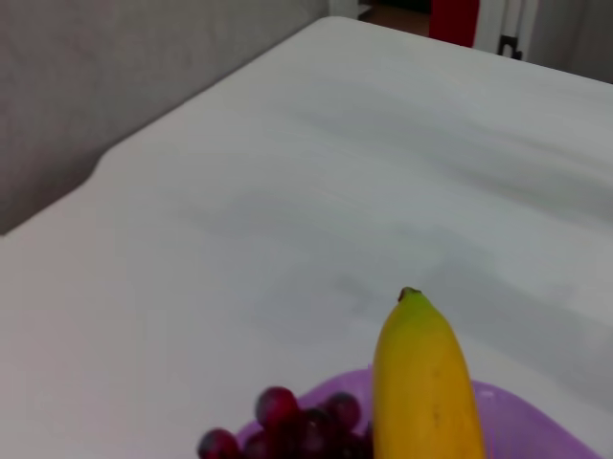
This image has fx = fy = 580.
In the actual world, the point at (409,142) is how far from the point at (58,181)? [centimeters]
Answer:
Straight-line distance, the point at (409,142) to the point at (58,181): 31.9 cm.
Of the two, the point at (405,105) and the point at (514,167), which is closest to the camera?
Answer:
When the point at (405,105) and the point at (514,167) are compared by distance to the camera, the closer is the point at (514,167).
Work out how far the point at (514,167) is from the point at (518,88). [centimeters]
Answer:
distance from the point at (514,167) to the point at (518,88) is roughly 13.2 cm
What distance is the point at (551,42) from the camera at? [centimeters]
Answer:
Along the camera's viewing axis, the point at (551,42) is 100.7 cm out.
How much distance separates the camera from the point at (518,88)? [centimeters]
Answer:
The range from the camera to the point at (518,88) is 58.3 cm.
